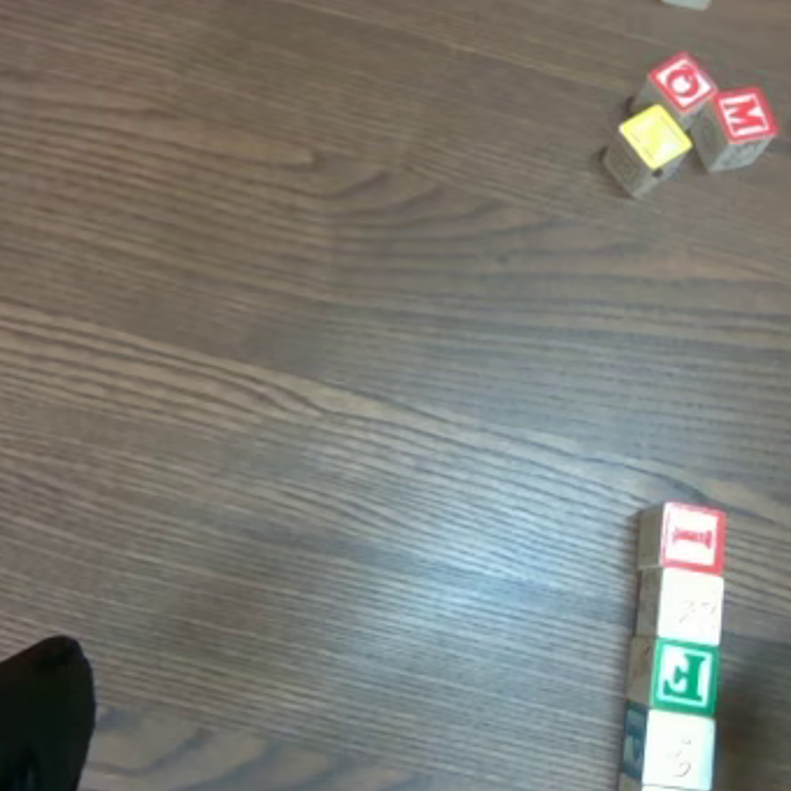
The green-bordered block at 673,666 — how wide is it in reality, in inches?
Something like 1.5 in.
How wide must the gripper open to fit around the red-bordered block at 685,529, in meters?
Maybe 0.037 m.
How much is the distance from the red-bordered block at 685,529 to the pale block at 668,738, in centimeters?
The distance is about 9.0 cm.
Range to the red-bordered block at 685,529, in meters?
That's 0.344 m.
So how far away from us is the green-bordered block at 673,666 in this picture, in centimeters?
Depth: 32.8 cm.
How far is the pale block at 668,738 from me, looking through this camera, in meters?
About 0.320 m.
